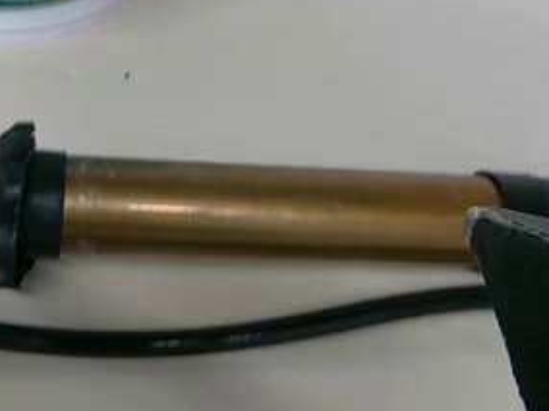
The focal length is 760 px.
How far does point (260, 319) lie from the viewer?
23.2 cm

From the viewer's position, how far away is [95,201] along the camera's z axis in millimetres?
209

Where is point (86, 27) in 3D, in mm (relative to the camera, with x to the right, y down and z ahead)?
(-83, -78, 319)

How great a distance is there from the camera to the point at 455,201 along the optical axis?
23.9 centimetres

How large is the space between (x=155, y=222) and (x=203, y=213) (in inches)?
0.57

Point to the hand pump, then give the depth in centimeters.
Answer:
(261, 207), 22.4 centimeters

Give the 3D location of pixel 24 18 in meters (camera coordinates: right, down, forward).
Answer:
(-0.103, -0.078, 0.295)

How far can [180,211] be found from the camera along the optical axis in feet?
0.713

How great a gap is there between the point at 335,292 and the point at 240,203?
0.151 feet

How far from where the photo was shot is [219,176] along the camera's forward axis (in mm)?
224

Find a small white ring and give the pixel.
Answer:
(4, 14)

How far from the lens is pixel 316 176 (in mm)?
234

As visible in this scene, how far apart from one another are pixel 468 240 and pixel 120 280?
147 mm

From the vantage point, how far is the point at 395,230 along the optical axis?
234 millimetres

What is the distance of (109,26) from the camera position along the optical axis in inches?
12.79
